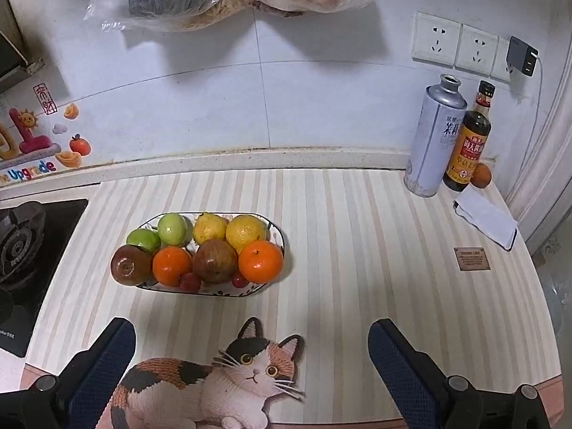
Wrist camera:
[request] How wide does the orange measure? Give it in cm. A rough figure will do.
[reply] 6
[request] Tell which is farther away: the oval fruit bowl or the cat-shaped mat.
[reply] oval fruit bowl
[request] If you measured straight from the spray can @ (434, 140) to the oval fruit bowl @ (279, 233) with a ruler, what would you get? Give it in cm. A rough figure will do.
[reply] 32
